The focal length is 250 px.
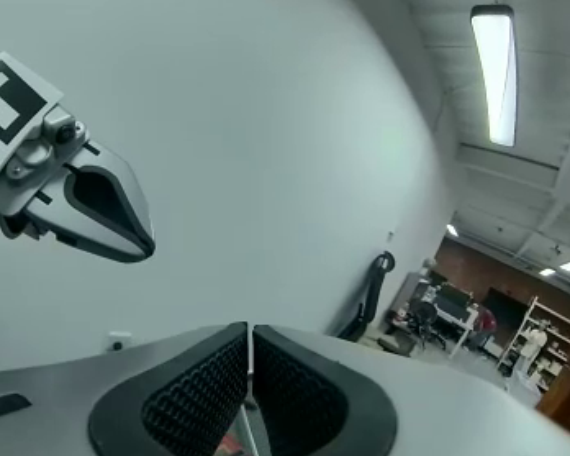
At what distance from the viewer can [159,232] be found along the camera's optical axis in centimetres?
77.8

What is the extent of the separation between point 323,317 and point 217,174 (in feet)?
4.53

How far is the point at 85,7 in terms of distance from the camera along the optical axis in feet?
1.20

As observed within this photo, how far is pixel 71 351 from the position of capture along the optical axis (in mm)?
711

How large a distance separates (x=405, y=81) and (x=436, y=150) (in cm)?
92.1

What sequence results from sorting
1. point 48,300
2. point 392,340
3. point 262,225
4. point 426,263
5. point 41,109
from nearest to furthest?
point 41,109
point 48,300
point 262,225
point 392,340
point 426,263

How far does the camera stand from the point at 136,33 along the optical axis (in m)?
0.48

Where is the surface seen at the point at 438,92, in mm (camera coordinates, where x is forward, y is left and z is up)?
(1696, -1265, 1045)

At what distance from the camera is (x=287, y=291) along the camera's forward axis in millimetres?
1374

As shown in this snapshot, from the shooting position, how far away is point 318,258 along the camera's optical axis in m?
1.43

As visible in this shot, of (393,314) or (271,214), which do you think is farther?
(393,314)

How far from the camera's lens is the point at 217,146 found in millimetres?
788

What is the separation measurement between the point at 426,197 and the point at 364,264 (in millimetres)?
992

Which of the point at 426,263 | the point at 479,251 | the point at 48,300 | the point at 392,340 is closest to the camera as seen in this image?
the point at 48,300

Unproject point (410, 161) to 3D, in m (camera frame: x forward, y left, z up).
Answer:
(1.735, -0.941, 0.474)

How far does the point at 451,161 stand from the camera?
240.4 centimetres

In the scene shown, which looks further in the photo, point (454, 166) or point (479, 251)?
point (479, 251)

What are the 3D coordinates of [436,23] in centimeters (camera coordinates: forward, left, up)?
(115.9, -100.3, 123.5)

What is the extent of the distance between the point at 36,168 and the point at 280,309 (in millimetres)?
1392

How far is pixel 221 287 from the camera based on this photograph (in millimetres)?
1059

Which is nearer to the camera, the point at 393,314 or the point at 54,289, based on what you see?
the point at 54,289

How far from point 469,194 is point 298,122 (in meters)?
3.82

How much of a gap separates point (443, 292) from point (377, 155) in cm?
459.9
